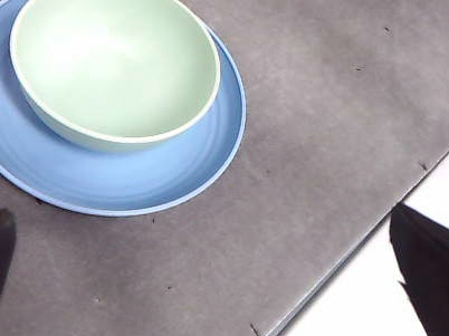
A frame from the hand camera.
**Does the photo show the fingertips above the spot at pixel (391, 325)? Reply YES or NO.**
YES.

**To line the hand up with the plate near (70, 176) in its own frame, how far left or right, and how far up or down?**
It's 8.9 centimetres left and 9.4 centimetres down in the gripper's frame.

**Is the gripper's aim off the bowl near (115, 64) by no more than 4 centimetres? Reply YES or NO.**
NO.

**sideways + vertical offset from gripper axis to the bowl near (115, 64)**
The sideways and vertical offset from the gripper's axis to the bowl near (115, 64) is 7.0 centimetres left and 4.1 centimetres down.

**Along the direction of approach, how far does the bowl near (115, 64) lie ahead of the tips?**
Looks like 27.0 centimetres.

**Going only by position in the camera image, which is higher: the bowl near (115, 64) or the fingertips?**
The bowl near (115, 64) is higher in the camera image.

